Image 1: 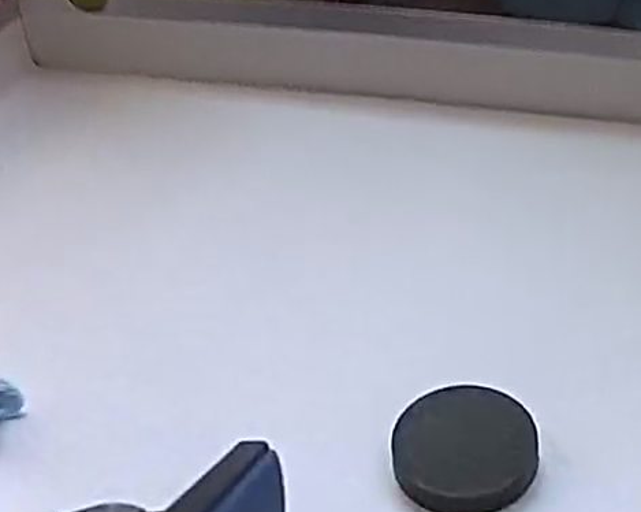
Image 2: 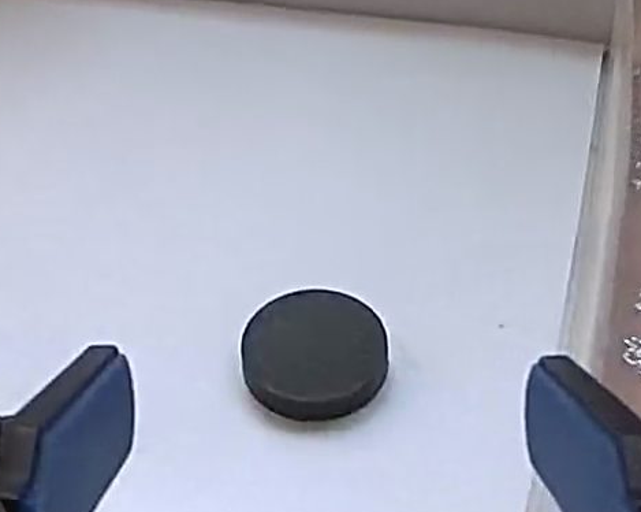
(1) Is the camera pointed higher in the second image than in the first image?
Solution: no
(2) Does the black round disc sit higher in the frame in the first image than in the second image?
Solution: no
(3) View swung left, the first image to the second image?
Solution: no
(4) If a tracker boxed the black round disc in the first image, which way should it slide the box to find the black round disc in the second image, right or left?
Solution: left
